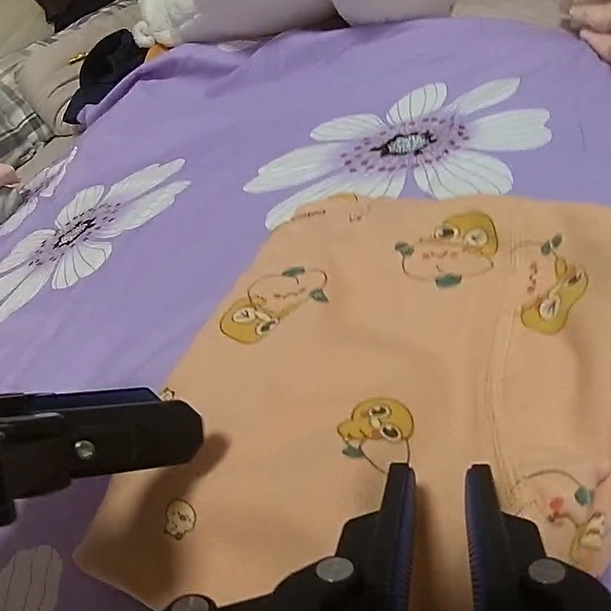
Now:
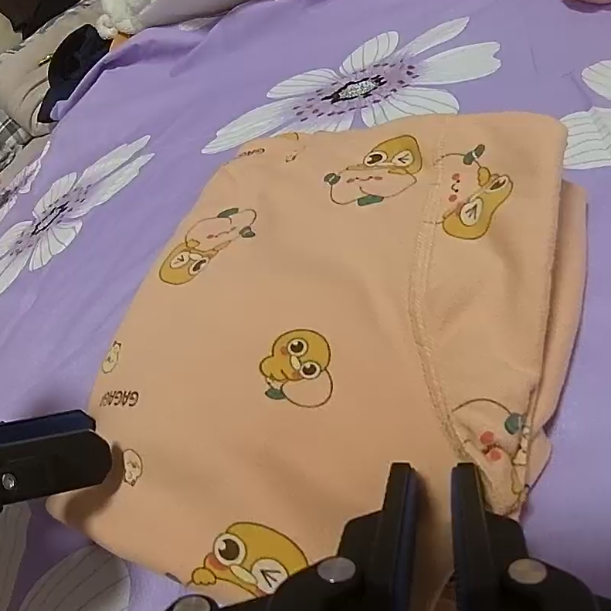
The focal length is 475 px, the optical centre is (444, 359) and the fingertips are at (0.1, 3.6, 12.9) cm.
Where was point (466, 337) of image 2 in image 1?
[540, 422]
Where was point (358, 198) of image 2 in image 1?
[436, 277]
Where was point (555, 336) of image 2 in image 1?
out of view
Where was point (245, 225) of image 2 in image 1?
[315, 287]
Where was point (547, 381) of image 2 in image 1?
out of view
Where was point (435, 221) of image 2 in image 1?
[513, 311]
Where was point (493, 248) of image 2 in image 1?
[567, 343]
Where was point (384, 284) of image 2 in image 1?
[463, 365]
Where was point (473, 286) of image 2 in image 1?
[547, 378]
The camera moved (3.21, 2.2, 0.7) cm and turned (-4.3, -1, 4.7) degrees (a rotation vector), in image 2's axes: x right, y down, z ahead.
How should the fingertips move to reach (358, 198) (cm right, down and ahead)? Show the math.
Same point in image 1: (436, 277)
Lens distortion: small
Without the rotation = (436, 277) rotated by (4.3, 1, -4.7) degrees = (436, 240)
Shift in x = 436 - 358 = 78 px
Pixels from centre = 436 - 444 = -8 px
Depth = (focal length * move right - pixels from centre * move ahead) / shift = (475 * 3.21 - (-8) * 0.7) / 78 = (1524.75 - (-5.6)) / 78 = 1530.35 / 78 = 19.6 cm
Right of the camera: about -3.7 cm
Down from the camera: about -7.0 cm
Offset = (right, down, depth) - fingertips = (-3.7, -7.0, 19.6) - (0.1, 3.6, 12.9) = (-3.8, -10.6, 6.7) cm
Is that point where the fingertips would close? no
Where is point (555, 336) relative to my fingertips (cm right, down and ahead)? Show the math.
Same point in image 1: out of view, so can't triangulate
Depth: about 15.1 cm
Right of the camera = (x - centre x) * depth / focal length = (555 - 444) * 15.1 / 475 = 3.5 cm
Down from the camera = (y - centre y) * depth / focal length = (336 - 359) * 15.1 / 475 = -0.7 cm
Offset = (right, down, depth) - fingertips = (3.5, -0.7, 15.1) - (0.1, 3.6, 12.9) = (3.4, -4.3, 2.2) cm
Is that point where the fingertips would close? no
